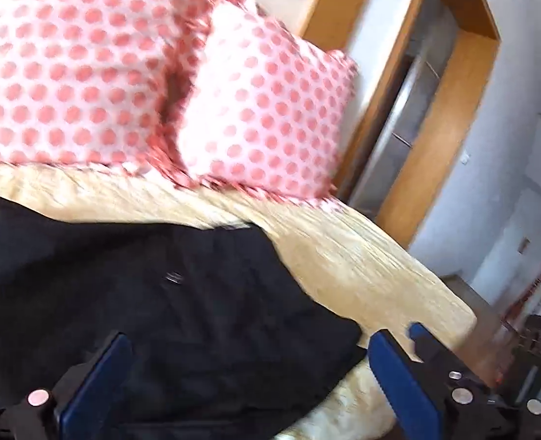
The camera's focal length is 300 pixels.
How far is the spot at pixel (79, 286) from where the picture was taken? Roughly is fine. -> 0.19 m, roughly.
farther from camera: the spot at pixel (178, 224) than the spot at pixel (377, 220)? -> no
Out of the spot at pixel (349, 401) and the spot at pixel (135, 168), which is closer in? -> The spot at pixel (349, 401) is nearer the lens.
Quick one: depth of the spot at pixel (91, 329)? Roughly is fine. -> About 0.17 m.
How far does the camera sit from the spot at pixel (370, 268)? Roughly is fine. -> That's 0.49 m.
For the log: distance between the spot at pixel (91, 329) and the spot at pixel (370, 268)? Roughly is fine. -> Close to 0.44 m.
